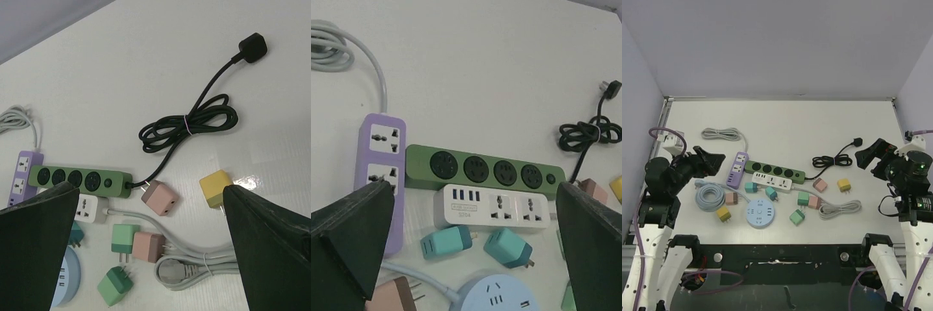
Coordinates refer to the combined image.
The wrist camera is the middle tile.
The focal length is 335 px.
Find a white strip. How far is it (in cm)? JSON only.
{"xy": [498, 209], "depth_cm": 41.9}
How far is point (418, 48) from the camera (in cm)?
50.2
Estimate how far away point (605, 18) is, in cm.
86.5
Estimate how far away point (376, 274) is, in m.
0.13
